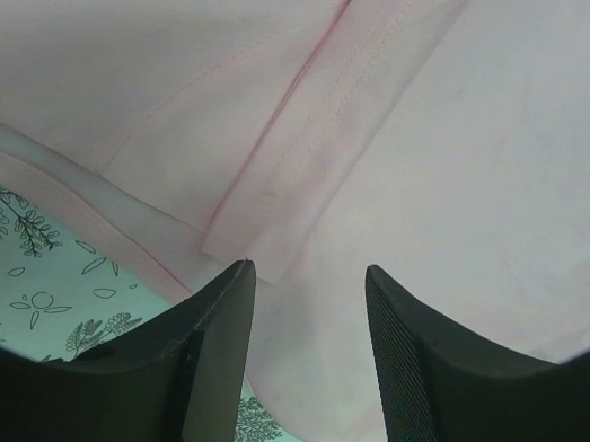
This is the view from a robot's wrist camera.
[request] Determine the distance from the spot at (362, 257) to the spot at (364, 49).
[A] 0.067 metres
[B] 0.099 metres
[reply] [B]
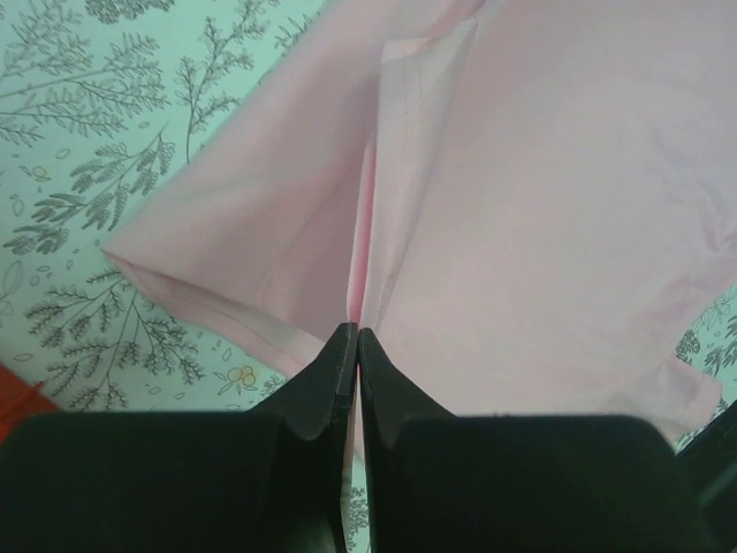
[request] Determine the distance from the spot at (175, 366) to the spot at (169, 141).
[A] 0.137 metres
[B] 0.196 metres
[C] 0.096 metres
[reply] [A]
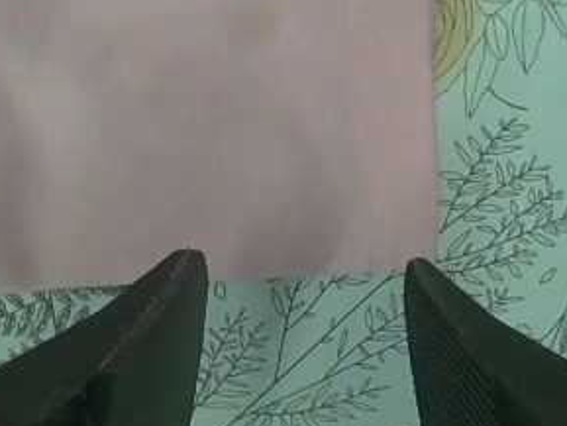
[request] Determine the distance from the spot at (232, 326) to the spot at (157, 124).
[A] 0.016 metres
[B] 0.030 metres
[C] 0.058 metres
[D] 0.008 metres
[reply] [C]
